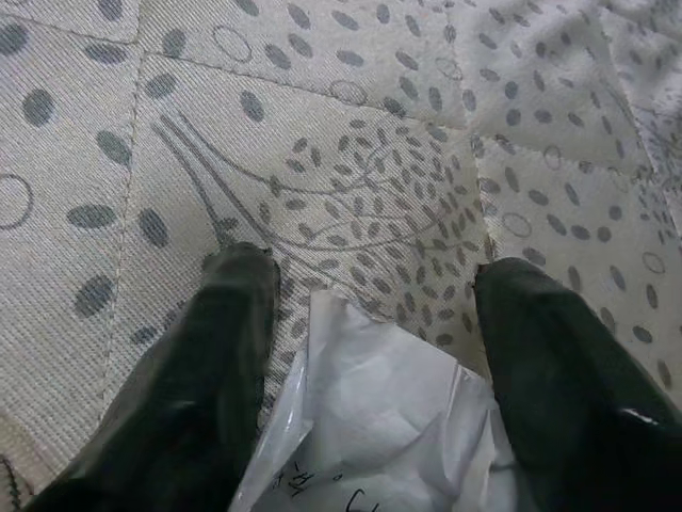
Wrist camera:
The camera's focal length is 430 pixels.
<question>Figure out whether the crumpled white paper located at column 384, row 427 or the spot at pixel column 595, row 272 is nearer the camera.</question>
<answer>the crumpled white paper located at column 384, row 427</answer>
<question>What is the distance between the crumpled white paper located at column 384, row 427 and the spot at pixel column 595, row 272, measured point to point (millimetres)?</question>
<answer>98 millimetres</answer>
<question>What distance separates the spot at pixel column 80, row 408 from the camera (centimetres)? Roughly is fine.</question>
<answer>7 centimetres</answer>
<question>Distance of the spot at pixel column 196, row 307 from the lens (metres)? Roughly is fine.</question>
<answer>0.08 metres</answer>
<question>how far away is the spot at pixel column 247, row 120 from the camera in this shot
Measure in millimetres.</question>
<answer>106 millimetres</answer>
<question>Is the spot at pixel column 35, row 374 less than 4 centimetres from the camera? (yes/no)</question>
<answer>no</answer>
